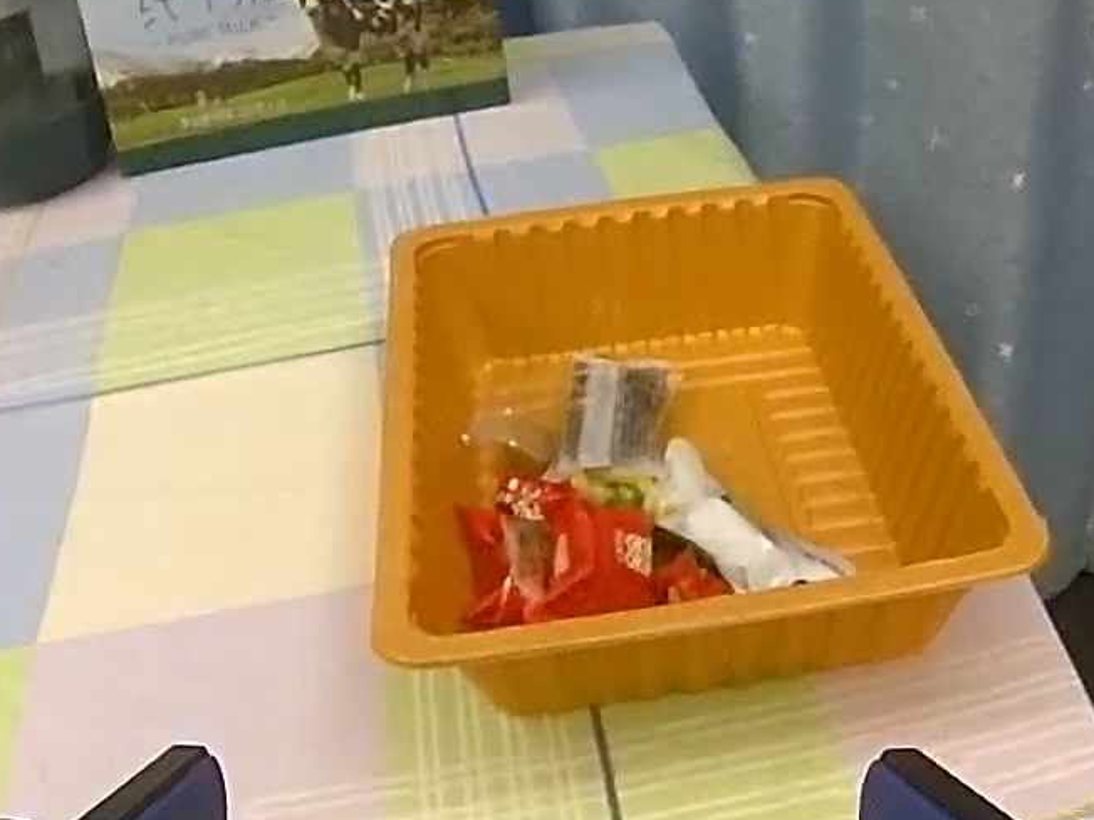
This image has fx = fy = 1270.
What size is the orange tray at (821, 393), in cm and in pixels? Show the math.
True span ≈ 21.4 cm
Edge pixels: (382, 484), (974, 404)
Apparent span = √((974 - 382)² + (484 - 404)²) = 597 px
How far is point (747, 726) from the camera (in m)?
0.419
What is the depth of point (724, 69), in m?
1.002
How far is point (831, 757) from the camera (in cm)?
40.6
